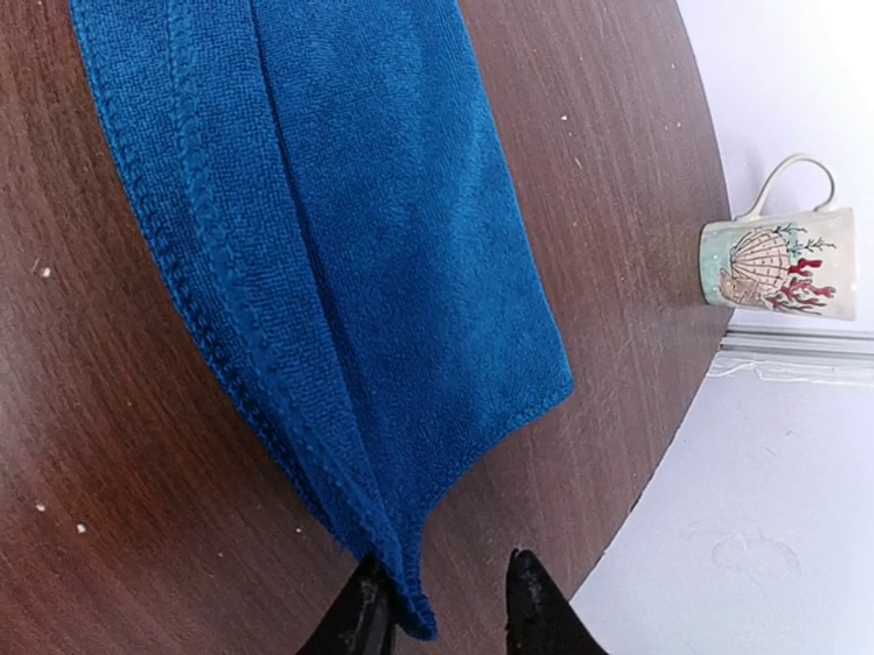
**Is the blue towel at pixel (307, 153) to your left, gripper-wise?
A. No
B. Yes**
B.

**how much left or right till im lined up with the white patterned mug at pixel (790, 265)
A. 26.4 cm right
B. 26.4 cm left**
A.

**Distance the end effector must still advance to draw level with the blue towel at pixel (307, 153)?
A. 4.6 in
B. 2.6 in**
B.

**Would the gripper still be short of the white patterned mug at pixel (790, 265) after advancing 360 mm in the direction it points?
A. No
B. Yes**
A.

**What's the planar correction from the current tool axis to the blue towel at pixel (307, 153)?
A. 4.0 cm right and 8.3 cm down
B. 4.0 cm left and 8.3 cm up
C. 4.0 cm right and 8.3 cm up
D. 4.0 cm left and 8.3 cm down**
B.

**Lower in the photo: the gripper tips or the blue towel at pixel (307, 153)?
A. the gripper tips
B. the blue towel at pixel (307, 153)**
A.

